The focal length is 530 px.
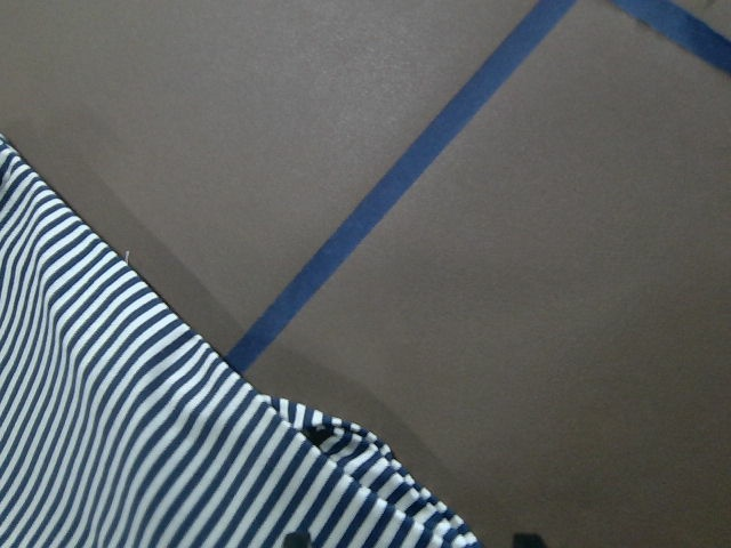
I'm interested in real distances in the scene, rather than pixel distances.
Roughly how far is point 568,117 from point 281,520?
0.154 m

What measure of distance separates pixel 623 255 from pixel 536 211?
2.9 centimetres

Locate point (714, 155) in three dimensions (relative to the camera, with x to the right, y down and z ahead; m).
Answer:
(0.103, -0.035, 0.156)

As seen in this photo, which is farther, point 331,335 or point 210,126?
point 210,126

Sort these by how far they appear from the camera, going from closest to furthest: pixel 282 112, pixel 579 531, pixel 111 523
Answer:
pixel 579 531, pixel 111 523, pixel 282 112

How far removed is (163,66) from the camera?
0.739 ft

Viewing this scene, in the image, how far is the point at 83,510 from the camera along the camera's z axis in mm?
182

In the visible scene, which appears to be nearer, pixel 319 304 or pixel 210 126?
pixel 319 304

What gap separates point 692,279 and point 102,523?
0.202 m

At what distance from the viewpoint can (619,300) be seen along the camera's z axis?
0.519 feet

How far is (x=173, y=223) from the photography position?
21.2cm

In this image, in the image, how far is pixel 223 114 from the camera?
0.696 feet

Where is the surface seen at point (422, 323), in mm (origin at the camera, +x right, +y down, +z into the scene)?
(18, 17, 175)

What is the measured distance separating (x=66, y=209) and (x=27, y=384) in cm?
7.1

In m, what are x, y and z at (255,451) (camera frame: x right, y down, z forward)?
(-0.035, 0.055, 0.163)

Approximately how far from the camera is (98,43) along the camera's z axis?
0.784ft

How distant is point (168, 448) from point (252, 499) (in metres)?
0.033

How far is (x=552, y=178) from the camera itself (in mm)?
169

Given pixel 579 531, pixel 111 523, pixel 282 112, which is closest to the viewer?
pixel 579 531

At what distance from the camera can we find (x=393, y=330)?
0.178 metres

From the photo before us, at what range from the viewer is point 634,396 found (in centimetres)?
15.3

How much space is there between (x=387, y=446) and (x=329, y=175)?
0.097 metres

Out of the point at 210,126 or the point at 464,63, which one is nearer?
the point at 464,63
